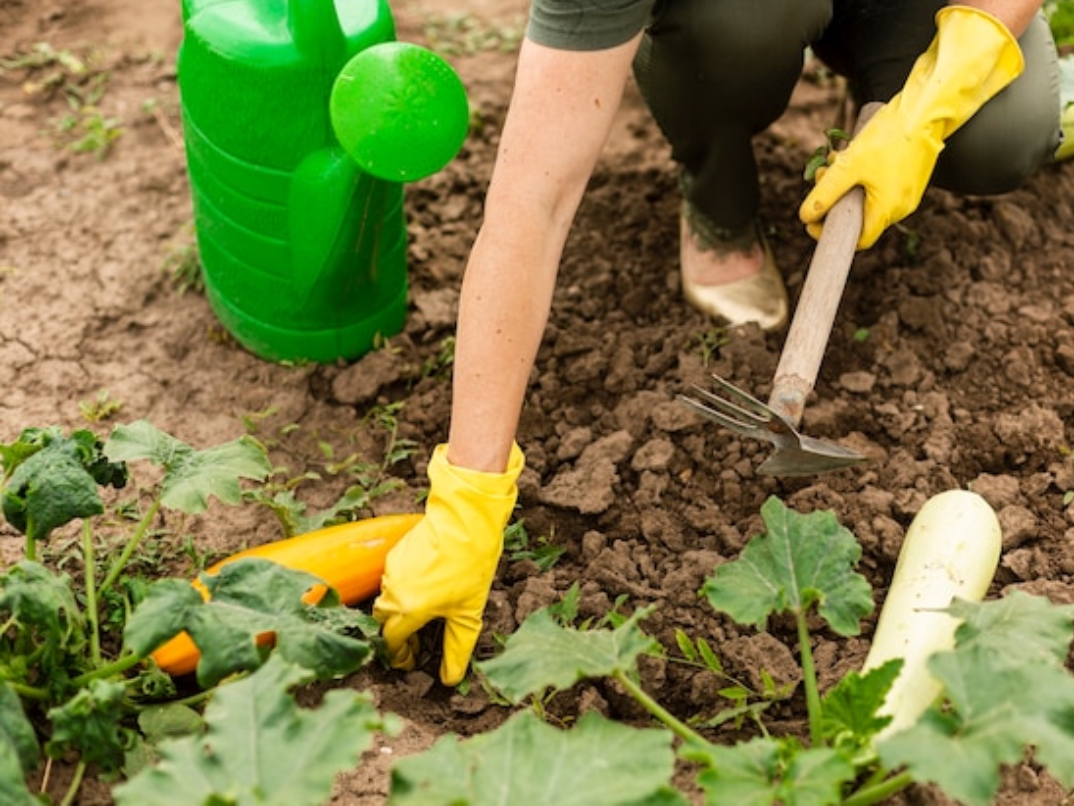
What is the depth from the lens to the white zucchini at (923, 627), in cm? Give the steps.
Edge pixels: (966, 490), (883, 738)
True size across the line of sight: about 38.5 cm
Size in pixels = sqrt((966 - 883)^2 + (738 - 490)^2) = 262 px
Focal length: about 1480 px
Distance from the camera = focal length * true size / size in pixels = 1480 * 38.5 / 262 = 217.5 cm
